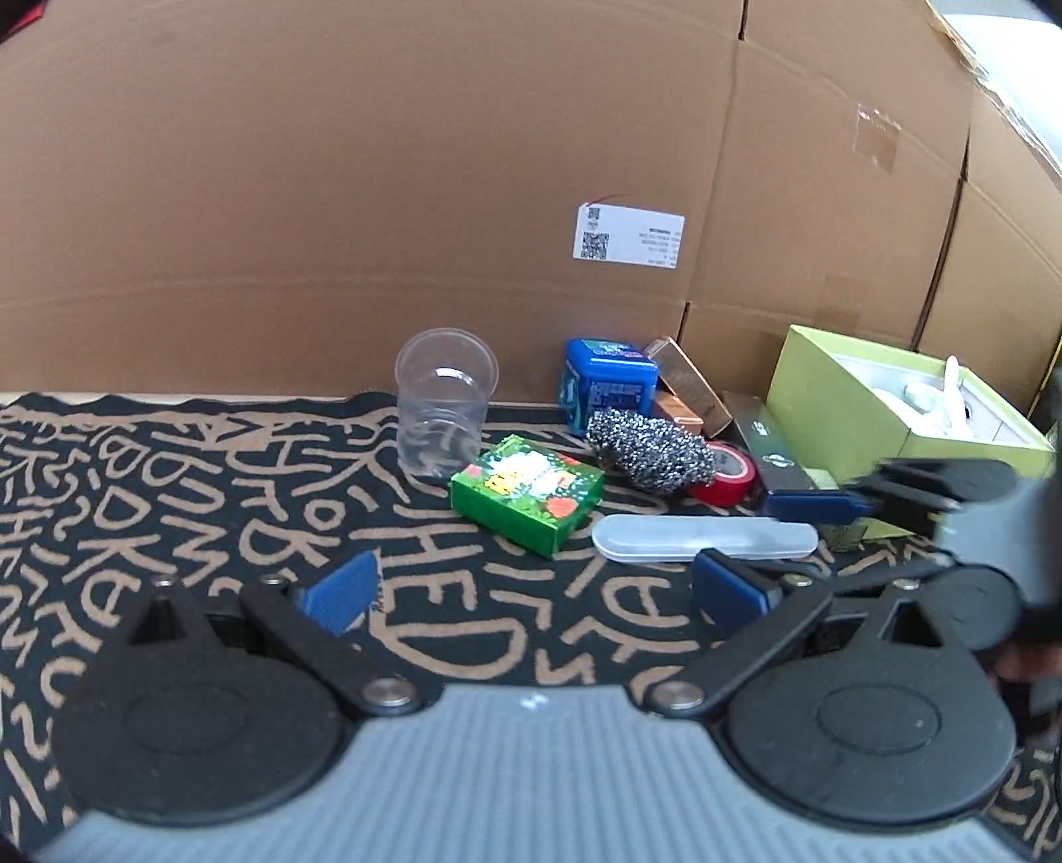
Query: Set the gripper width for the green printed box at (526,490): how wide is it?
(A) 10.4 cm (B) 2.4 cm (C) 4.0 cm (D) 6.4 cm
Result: D
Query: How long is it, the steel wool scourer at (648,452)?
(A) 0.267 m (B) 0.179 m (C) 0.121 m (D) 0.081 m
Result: D
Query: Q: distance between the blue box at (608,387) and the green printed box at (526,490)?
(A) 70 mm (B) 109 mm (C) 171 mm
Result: B
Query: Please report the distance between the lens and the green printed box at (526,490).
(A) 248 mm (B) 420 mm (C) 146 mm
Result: A
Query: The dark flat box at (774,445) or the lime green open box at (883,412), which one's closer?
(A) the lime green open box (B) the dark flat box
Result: A
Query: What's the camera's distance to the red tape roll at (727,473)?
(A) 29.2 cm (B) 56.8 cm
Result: A
